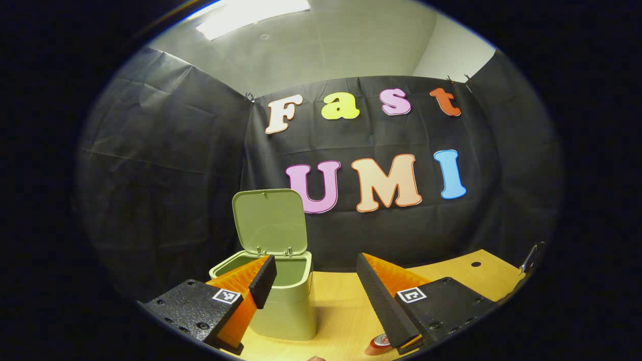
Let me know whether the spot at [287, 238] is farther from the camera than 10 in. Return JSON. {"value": true}
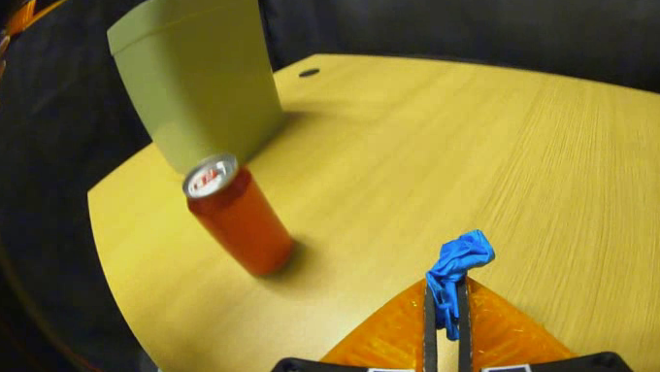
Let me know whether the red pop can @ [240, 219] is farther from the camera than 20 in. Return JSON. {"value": false}
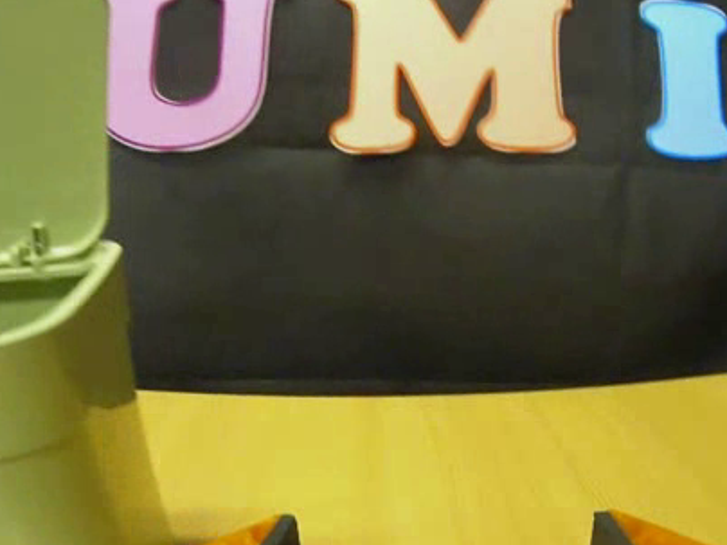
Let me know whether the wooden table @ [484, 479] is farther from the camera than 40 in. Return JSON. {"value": false}
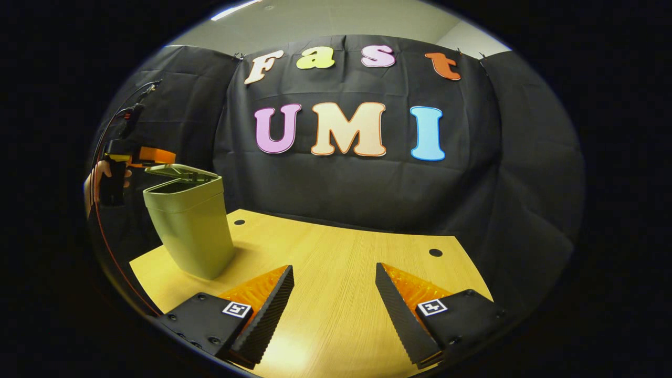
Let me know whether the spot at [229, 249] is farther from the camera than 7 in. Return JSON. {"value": true}
